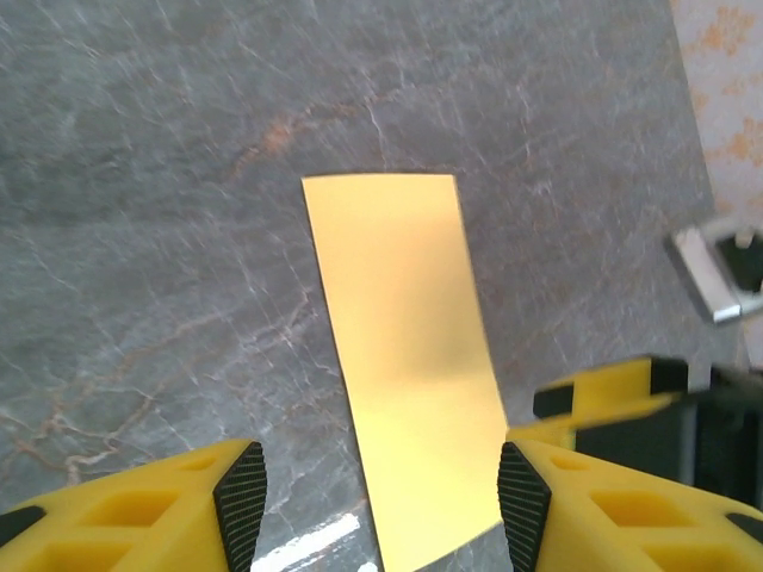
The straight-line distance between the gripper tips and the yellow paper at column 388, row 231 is 16.6 centimetres.
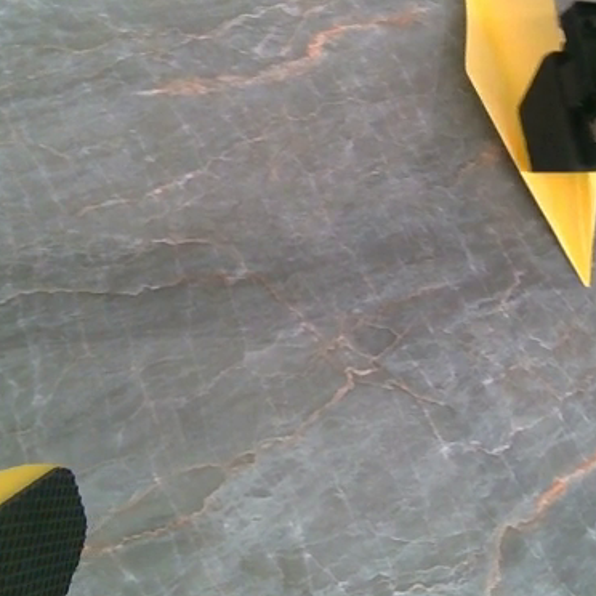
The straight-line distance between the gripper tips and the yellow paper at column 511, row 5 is 34.7 centimetres.
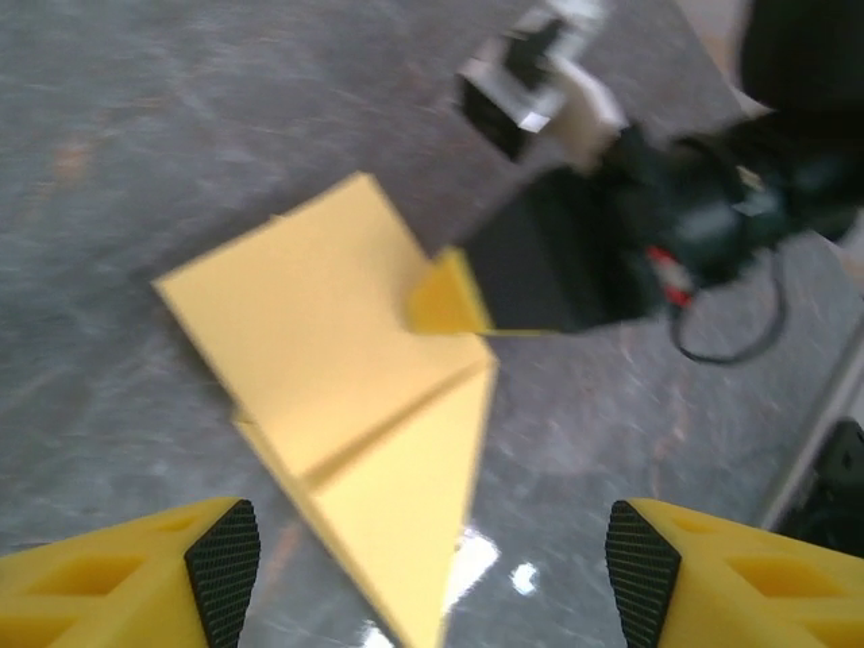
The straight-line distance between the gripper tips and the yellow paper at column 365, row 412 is 12.1 centimetres.
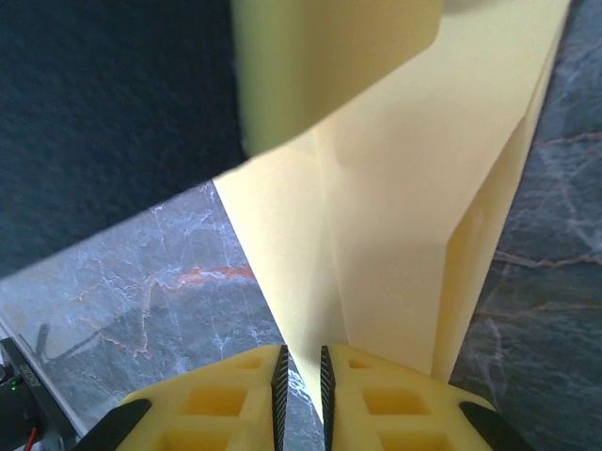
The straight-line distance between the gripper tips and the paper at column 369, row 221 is 4.1 centimetres.
